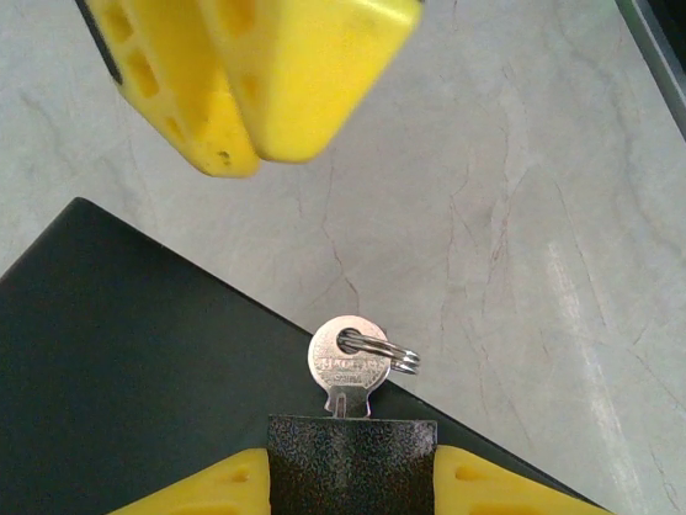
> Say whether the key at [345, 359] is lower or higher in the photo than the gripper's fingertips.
Higher.
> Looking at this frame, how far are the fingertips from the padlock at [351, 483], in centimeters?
0.9 cm.
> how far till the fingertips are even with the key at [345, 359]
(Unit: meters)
0.013 m.
